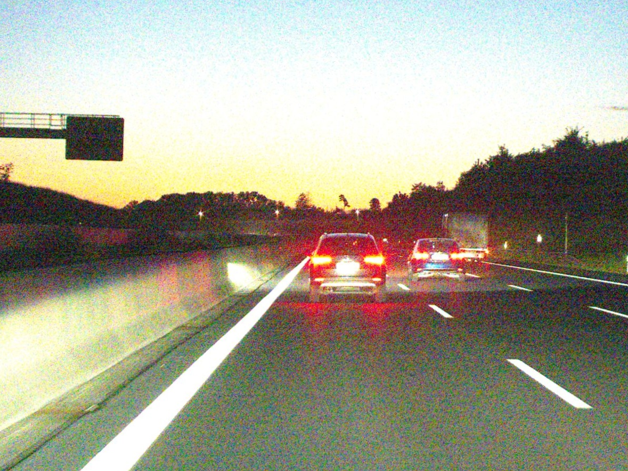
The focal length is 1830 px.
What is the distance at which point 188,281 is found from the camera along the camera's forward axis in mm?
31929

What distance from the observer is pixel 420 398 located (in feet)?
55.9

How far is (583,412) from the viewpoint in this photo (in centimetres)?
1565

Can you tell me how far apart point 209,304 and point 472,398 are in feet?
59.3

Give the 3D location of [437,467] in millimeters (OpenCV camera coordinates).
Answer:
(817, 1524, 12032)

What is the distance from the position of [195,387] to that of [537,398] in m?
3.40

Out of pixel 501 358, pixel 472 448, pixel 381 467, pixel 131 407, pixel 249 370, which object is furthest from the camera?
pixel 501 358

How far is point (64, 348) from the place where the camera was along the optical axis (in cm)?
1775

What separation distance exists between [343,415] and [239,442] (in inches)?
86.1

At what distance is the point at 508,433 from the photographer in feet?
46.2

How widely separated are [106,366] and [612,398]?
5628 mm

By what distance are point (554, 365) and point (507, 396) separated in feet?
13.3

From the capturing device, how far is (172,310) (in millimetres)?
28496

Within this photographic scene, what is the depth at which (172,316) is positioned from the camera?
1099 inches

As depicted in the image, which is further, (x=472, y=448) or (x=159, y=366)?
(x=159, y=366)

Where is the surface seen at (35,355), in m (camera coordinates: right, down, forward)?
(-2.45, 1.05, 16.11)

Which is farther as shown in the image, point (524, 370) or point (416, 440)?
point (524, 370)

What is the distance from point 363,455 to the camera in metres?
12.6

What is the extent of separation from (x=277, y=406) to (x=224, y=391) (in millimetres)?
1451

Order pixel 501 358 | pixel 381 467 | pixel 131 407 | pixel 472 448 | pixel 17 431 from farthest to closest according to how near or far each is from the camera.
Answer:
pixel 501 358 > pixel 131 407 > pixel 17 431 > pixel 472 448 > pixel 381 467

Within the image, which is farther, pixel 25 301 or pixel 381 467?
pixel 25 301

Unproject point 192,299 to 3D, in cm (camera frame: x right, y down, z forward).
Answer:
(-216, 112, 3223)

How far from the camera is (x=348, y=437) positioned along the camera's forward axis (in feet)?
44.9
